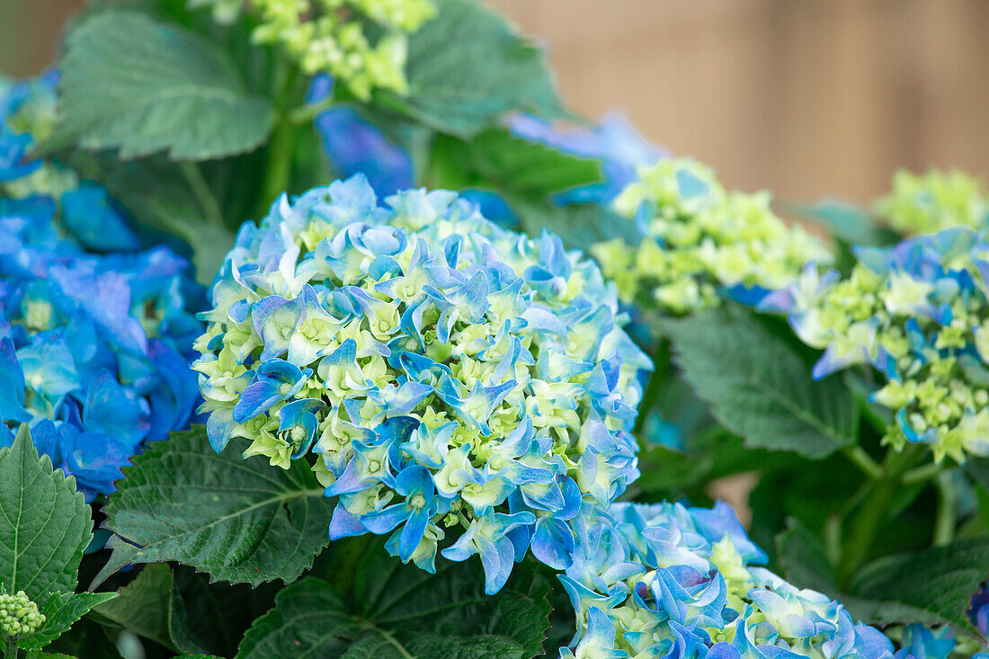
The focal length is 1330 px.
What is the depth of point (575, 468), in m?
0.411
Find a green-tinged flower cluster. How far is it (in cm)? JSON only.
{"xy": [699, 243], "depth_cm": 55.1}
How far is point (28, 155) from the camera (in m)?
0.542
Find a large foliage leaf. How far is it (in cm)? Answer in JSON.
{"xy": [216, 512], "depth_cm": 43.2}
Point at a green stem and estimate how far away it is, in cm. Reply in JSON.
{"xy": [280, 146], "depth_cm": 58.6}
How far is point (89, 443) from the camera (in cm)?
44.5
